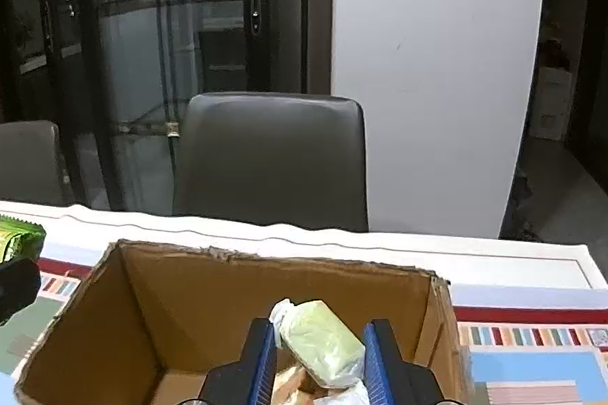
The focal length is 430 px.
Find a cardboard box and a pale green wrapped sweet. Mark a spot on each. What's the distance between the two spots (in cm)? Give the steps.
Cardboard box: at (148, 314), depth ≈ 32.0 cm
Pale green wrapped sweet: at (324, 342), depth ≈ 11.6 cm
Gap in the image plane ≈ 14.7 cm
Depth gap = 32.0 - 11.6 = 20.4 cm
Straight-line distance = √(gap in the image plane² + depth gap²) = √(14.7² + 20.4²) = 25.1 cm
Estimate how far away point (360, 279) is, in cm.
27.4
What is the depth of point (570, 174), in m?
2.536
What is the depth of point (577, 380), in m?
0.351
